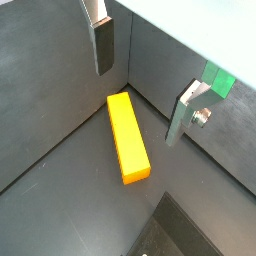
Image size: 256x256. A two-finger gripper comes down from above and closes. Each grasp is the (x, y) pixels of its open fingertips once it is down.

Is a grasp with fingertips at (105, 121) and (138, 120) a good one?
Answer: Yes

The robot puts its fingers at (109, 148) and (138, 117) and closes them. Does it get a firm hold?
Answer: Yes

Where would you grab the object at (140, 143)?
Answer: [[109, 141], [141, 132]]

